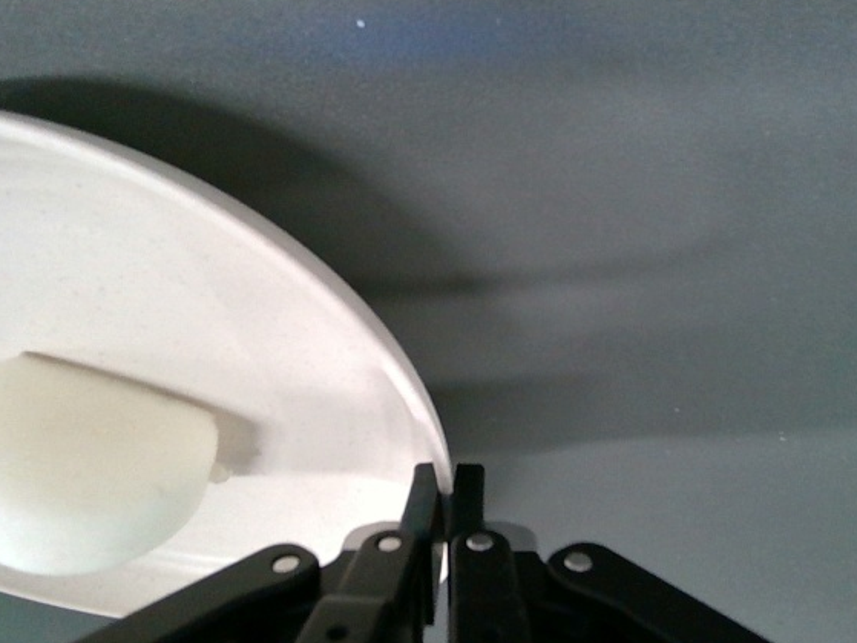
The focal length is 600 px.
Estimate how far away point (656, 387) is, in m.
0.165
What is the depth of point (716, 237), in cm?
13.4
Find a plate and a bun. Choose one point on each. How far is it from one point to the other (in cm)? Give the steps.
Plate: at (164, 313), depth ≈ 14.8 cm
Bun: at (91, 465), depth ≈ 15.7 cm
Offset in the image plane ≈ 4.8 cm
Depth offset = 15.7 - 14.8 = 0.9 cm
Total distance = sqrt(offset in the image plane^2 + depth offset^2) = sqrt(4.8^2 + 0.9^2) = 4.9 cm
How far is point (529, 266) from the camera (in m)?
0.140
